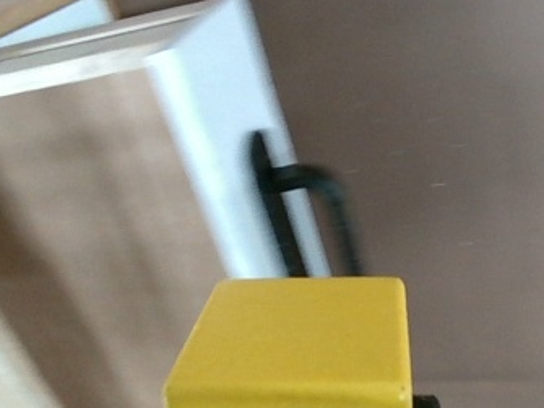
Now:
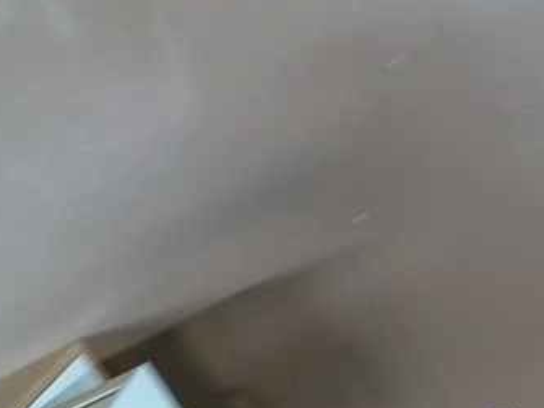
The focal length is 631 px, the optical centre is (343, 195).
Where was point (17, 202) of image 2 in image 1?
out of view
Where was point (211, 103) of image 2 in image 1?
out of view
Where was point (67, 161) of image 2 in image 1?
out of view
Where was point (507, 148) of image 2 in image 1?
out of view
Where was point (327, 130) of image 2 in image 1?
out of view
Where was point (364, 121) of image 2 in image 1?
out of view
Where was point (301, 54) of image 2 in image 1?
out of view
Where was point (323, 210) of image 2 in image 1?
out of view
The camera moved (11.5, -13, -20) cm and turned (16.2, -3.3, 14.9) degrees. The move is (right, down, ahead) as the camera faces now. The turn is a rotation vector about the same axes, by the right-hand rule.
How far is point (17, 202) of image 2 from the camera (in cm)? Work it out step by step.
Same point in image 1: out of view, so can't triangulate
Depth: about 61.0 cm
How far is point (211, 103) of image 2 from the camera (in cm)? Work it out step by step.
Same point in image 1: out of view, so can't triangulate
Depth: about 54.4 cm
